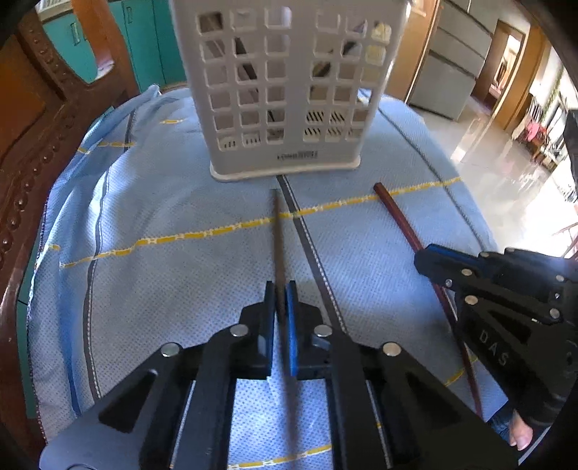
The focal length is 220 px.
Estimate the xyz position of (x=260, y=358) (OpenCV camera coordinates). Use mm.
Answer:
(-7, 43, 69)

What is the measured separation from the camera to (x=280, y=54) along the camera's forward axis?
9.2cm

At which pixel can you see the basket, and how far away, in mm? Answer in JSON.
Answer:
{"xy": [285, 83], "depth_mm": 110}

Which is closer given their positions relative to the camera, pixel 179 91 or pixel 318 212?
pixel 318 212

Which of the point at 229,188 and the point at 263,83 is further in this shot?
the point at 229,188

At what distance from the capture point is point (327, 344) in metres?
0.072

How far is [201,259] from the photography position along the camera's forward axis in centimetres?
13.6

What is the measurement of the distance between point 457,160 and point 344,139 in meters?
1.367

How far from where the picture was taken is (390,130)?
0.217 metres

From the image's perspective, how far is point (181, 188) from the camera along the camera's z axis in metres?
0.163

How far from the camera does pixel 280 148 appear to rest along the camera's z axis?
157 mm

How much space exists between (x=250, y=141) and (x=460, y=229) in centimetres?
19.4

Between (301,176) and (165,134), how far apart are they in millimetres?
149

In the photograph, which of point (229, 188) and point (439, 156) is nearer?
point (229, 188)

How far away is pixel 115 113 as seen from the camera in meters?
0.171

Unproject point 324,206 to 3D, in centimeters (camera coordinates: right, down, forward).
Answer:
(3.3, -2.1, 16.2)

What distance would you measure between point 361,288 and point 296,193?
0.084 m

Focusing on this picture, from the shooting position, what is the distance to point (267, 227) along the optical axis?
0.497 ft

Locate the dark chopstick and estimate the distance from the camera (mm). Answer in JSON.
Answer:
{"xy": [277, 231], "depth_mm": 150}
